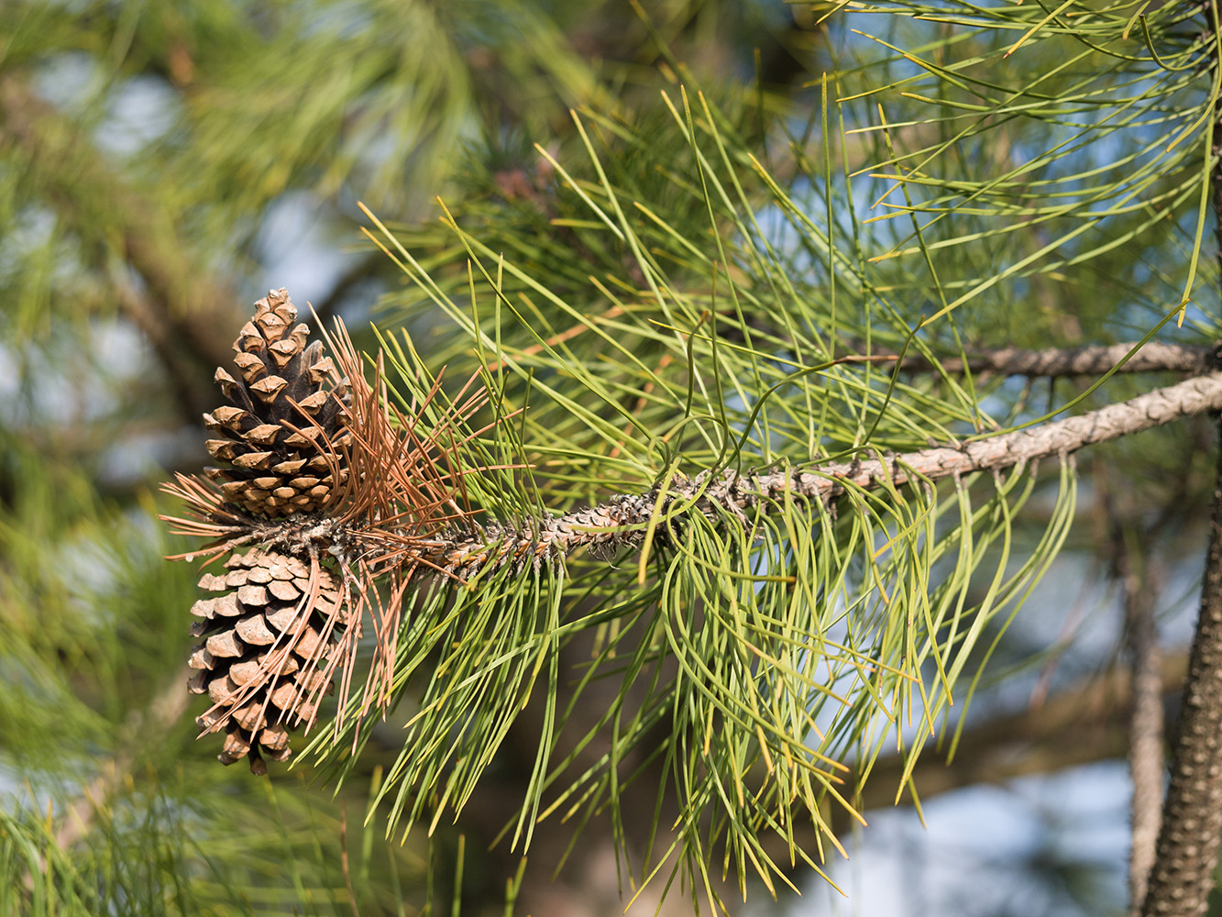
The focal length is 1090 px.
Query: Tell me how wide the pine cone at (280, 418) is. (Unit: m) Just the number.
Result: 0.039
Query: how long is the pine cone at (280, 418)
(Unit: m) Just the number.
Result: 0.063
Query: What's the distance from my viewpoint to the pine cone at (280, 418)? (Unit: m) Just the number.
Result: 0.307
